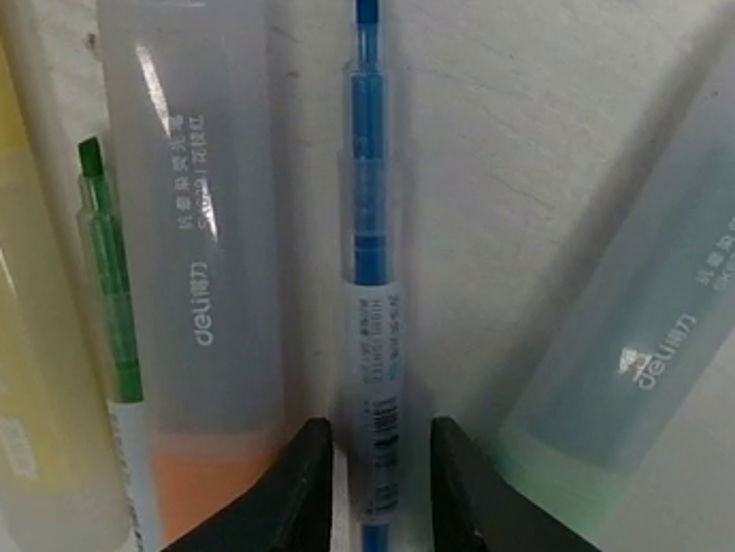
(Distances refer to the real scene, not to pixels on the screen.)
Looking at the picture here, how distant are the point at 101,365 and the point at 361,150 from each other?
0.197 feet

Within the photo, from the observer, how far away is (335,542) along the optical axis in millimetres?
166

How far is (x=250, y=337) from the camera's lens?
0.134 m

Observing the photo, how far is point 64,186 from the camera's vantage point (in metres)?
0.137

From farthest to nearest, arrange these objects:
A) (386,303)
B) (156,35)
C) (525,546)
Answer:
(386,303) → (156,35) → (525,546)

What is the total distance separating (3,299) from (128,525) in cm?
5.5

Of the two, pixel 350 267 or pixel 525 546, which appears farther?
pixel 350 267

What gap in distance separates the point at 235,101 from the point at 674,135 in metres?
0.065

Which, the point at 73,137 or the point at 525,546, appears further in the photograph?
the point at 73,137

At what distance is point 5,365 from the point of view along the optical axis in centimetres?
14.1

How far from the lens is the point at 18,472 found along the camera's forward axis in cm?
15.0

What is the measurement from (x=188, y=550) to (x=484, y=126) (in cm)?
7.7

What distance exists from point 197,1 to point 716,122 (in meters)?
0.075

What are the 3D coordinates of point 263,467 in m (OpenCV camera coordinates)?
(-0.018, 0.033, 0.143)

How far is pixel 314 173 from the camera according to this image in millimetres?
135

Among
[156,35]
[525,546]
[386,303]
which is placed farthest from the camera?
[386,303]

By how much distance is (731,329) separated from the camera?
0.431ft

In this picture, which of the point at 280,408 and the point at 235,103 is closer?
the point at 235,103

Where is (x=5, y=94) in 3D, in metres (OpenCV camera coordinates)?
(-0.053, -0.027, 0.126)

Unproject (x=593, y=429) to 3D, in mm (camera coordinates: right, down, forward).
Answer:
(36, 25, 132)

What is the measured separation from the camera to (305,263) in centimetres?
14.0

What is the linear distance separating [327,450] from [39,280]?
0.178 feet

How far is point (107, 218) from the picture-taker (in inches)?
5.35
